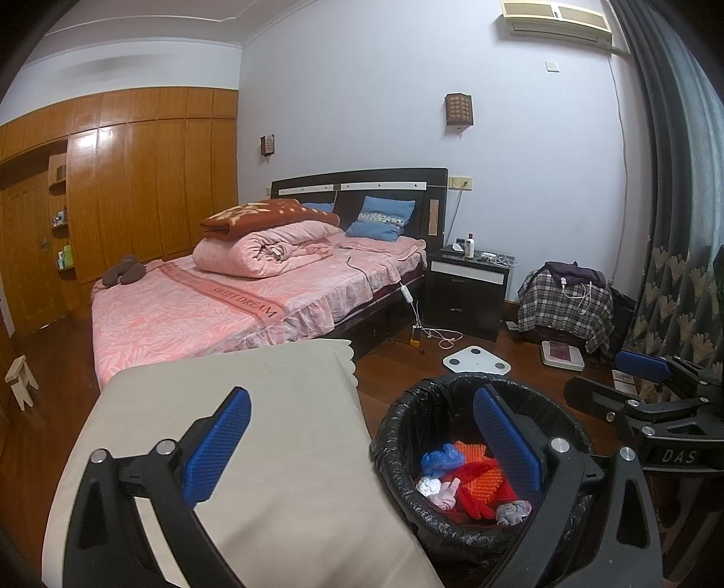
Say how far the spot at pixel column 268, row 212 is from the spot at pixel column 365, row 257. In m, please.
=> 0.613
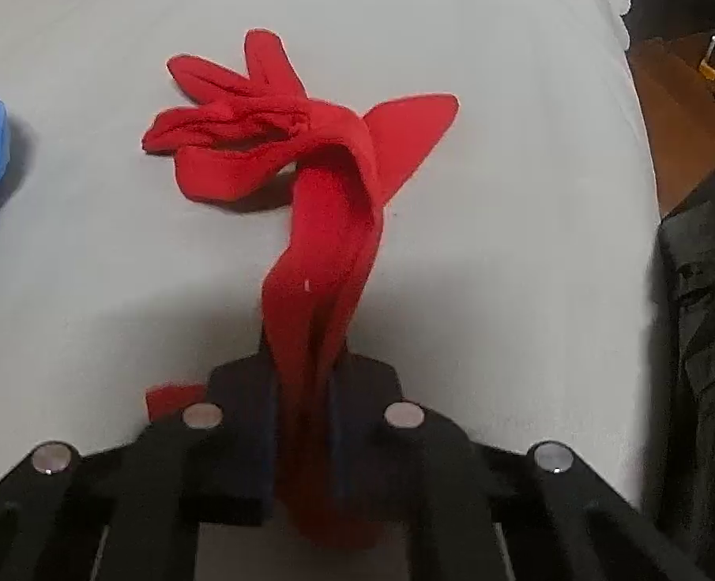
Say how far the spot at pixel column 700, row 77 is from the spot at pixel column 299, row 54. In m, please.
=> 1.238
